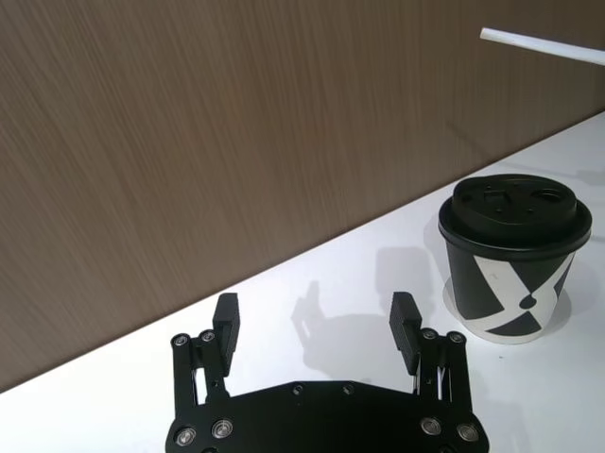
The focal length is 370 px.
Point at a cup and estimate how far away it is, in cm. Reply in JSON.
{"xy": [512, 260], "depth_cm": 21.7}
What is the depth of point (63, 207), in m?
0.304
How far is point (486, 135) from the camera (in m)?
0.505
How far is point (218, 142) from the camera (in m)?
0.344
